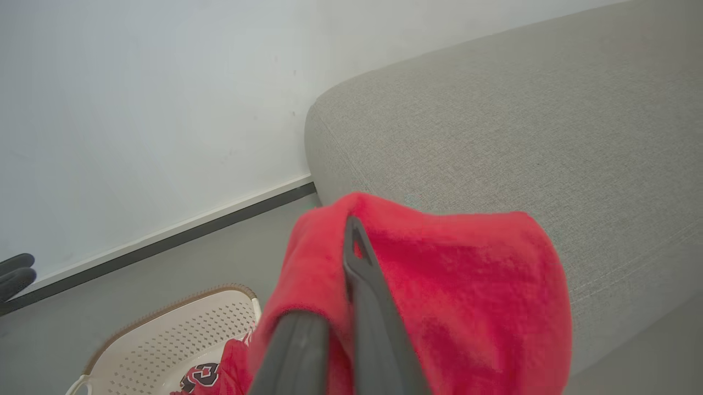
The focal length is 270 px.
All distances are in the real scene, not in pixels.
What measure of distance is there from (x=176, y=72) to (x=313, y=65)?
27.4 cm

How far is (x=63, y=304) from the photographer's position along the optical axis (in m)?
0.612

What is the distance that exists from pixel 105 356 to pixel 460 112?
0.623m

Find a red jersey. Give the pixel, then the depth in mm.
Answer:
(200, 378), 418 mm

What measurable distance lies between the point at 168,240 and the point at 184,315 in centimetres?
32.8

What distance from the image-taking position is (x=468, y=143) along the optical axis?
0.259 metres

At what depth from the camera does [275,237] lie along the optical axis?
65.1cm

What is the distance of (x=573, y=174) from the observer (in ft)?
0.682

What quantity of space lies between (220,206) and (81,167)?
0.985 ft

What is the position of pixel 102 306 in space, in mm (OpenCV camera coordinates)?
(-569, 254, 593)

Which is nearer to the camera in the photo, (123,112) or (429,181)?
(429,181)

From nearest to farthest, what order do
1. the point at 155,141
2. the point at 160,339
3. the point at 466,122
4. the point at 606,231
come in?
the point at 606,231 < the point at 466,122 < the point at 160,339 < the point at 155,141

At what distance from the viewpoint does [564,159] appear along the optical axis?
21.7 centimetres

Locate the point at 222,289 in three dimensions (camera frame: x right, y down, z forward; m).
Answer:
(-0.220, 0.161, 0.459)

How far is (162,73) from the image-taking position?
0.502 meters

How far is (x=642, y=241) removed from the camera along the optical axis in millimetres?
185

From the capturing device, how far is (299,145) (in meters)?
0.702

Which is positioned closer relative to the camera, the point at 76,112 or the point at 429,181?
the point at 429,181
